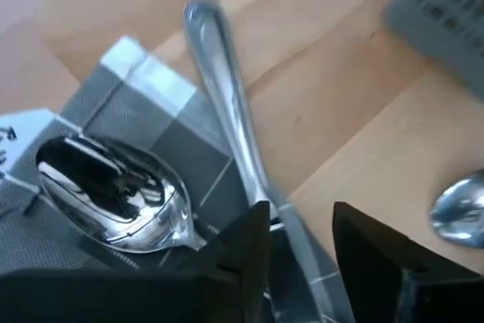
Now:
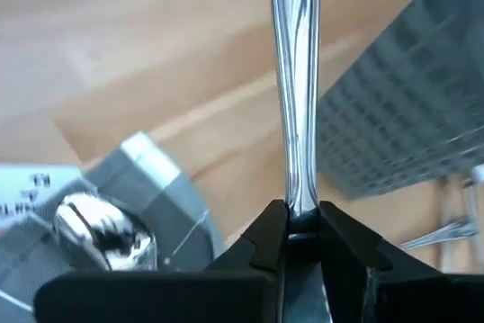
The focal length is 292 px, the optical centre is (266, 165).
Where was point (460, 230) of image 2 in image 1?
out of view
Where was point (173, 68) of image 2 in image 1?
out of view
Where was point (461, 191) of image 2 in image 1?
out of view
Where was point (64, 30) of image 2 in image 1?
out of view
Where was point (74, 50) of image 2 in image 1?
out of view
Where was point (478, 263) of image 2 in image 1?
out of view
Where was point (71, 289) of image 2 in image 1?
on the gripper
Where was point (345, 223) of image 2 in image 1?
on the gripper
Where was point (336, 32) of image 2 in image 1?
out of view
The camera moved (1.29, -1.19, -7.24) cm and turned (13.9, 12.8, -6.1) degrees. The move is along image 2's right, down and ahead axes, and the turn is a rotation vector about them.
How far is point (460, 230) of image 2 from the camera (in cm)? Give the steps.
In image 1: out of view, so can't triangulate
Depth ≈ 27.3 cm
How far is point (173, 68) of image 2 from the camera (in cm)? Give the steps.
In image 1: out of view, so can't triangulate
Depth ≈ 23.2 cm
